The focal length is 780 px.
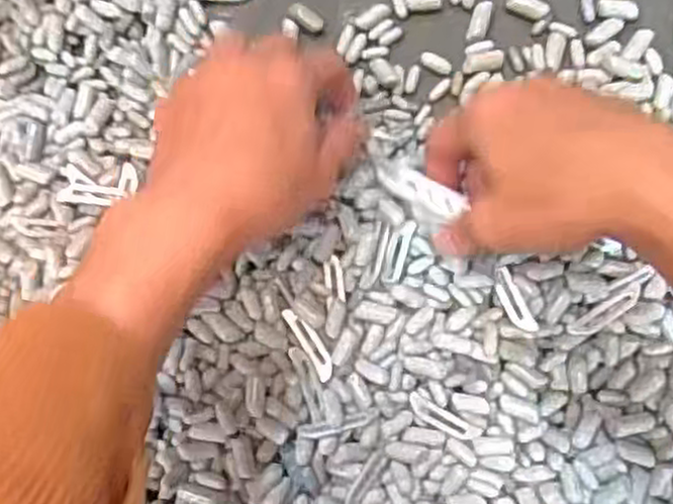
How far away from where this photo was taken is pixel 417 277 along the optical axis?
15.45 inches

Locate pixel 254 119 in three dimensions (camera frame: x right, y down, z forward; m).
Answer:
(-0.033, -0.052, 0.307)

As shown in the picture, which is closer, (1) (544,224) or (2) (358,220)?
(1) (544,224)

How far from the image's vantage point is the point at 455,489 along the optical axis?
1.243 ft

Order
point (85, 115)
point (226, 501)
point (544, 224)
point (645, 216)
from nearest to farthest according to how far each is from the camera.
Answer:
1. point (645, 216)
2. point (544, 224)
3. point (226, 501)
4. point (85, 115)

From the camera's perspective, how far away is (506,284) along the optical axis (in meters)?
0.386

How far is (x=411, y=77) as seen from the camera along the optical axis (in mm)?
416

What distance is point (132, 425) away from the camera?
249mm

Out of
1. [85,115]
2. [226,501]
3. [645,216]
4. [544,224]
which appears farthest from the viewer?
[85,115]

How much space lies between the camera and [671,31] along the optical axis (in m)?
0.409

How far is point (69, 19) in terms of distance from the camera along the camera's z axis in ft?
1.362

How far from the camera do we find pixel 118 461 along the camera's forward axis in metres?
0.244

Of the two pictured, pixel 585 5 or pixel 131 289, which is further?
pixel 585 5

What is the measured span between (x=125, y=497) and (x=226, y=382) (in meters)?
0.132

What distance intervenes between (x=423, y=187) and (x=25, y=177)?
0.685ft

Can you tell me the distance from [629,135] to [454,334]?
0.158 meters

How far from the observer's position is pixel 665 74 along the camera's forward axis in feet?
1.332

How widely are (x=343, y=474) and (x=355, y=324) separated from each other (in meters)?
0.076

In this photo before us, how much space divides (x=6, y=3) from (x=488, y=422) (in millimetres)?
337

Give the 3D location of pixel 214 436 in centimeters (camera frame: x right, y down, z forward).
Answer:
(-6.0, 9.0, 37.3)

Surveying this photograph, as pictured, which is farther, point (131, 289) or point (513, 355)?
point (513, 355)

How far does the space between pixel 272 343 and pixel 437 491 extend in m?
0.109

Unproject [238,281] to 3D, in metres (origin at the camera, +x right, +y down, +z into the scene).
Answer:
(-0.049, 0.015, 0.390)
